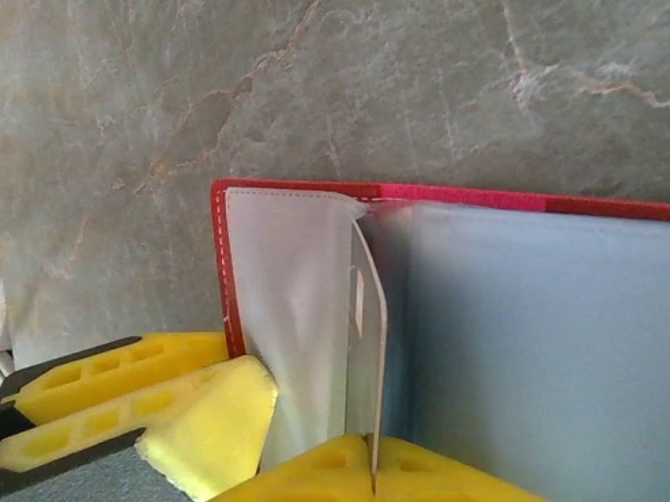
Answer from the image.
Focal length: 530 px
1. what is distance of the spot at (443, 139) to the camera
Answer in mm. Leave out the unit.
102
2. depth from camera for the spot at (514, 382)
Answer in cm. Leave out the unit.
9.2
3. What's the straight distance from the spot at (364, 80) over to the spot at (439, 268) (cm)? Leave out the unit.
4.5
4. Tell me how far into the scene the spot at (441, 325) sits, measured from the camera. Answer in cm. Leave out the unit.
10.3
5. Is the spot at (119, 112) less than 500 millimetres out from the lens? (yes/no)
Yes.
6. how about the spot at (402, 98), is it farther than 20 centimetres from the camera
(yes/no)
No.
